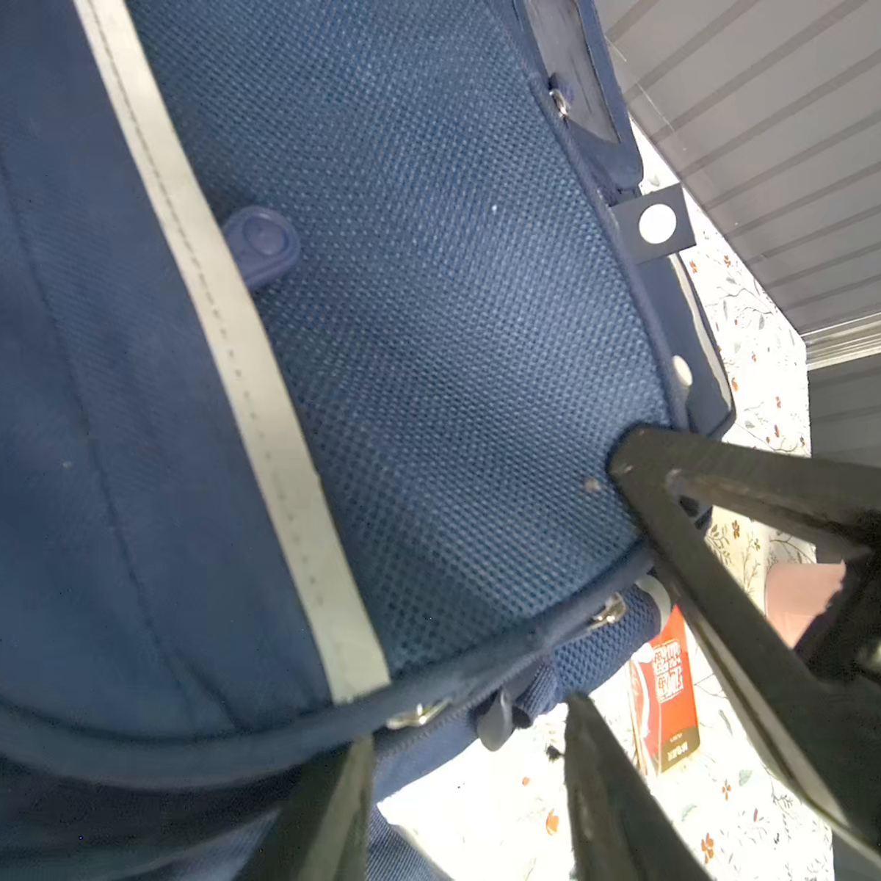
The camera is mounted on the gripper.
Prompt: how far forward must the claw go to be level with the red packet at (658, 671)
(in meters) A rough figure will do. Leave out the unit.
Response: 0.19

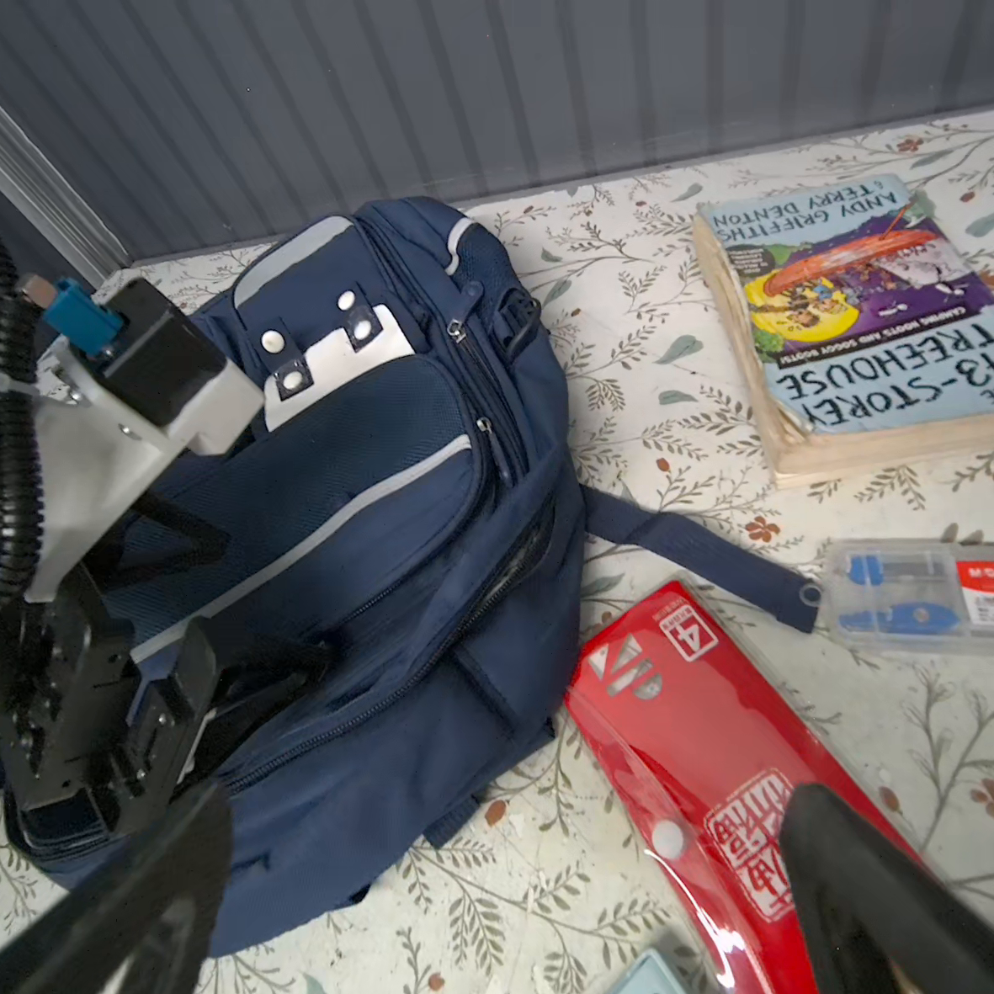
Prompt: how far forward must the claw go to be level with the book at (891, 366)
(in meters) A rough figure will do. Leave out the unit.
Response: 0.22

